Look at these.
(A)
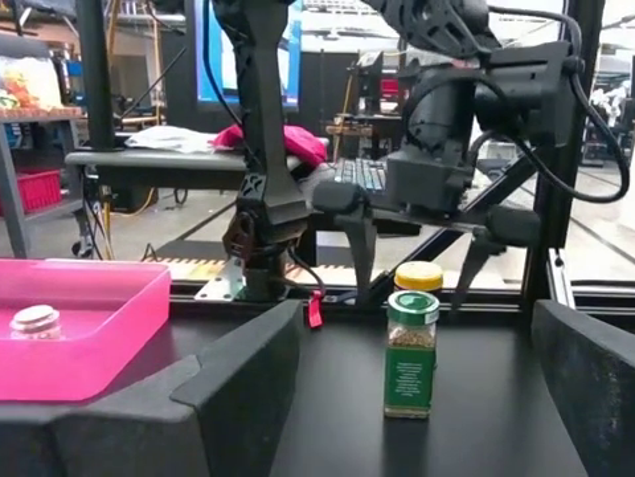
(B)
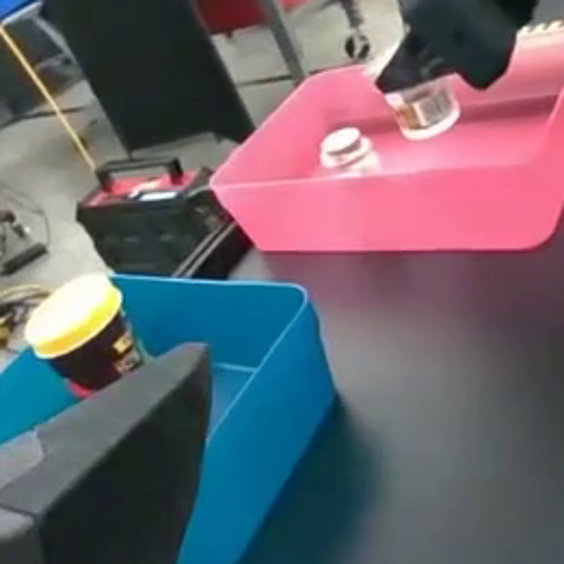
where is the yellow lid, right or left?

Left.

